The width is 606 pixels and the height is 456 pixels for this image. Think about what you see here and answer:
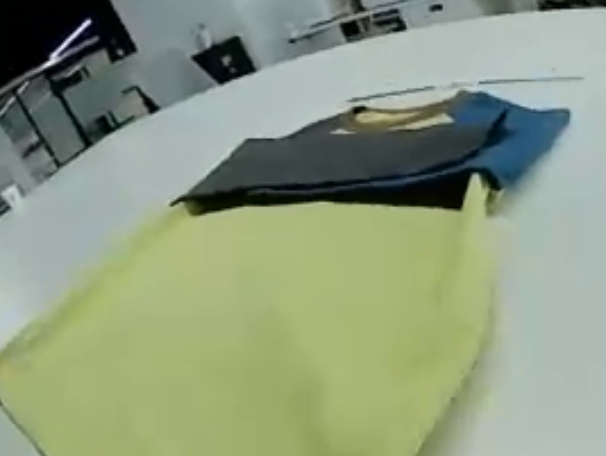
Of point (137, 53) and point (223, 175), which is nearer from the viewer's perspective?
point (223, 175)

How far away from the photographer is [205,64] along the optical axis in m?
2.710

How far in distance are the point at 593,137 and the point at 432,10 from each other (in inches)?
87.46

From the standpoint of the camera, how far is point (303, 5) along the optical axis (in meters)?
2.619

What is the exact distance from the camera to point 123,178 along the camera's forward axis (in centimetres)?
79.9

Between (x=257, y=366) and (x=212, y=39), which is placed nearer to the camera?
(x=257, y=366)

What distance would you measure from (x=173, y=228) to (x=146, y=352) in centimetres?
18.5

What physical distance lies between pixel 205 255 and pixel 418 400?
221 mm

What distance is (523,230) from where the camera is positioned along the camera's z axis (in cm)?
23.0

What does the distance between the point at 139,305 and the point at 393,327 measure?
194mm

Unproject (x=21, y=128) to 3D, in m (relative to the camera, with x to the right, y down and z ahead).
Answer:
(-3.481, -1.468, 5.255)

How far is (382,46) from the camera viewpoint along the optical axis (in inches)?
38.76

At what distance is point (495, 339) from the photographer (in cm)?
17.4

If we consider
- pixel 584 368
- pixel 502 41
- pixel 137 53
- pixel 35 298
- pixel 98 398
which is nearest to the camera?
pixel 584 368

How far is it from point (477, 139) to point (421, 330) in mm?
191

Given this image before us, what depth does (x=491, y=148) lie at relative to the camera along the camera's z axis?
0.302 meters

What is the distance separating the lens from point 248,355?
0.211 m

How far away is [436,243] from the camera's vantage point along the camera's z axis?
239 mm

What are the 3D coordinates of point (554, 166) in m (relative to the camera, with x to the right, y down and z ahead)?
(0.161, -0.048, 0.279)

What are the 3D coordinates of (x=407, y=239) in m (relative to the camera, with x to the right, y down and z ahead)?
(0.056, 0.005, 0.254)

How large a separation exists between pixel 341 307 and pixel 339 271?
0.037 m

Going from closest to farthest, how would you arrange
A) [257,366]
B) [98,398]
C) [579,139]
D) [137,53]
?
[257,366] < [98,398] < [579,139] < [137,53]

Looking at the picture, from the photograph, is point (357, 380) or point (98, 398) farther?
point (98, 398)
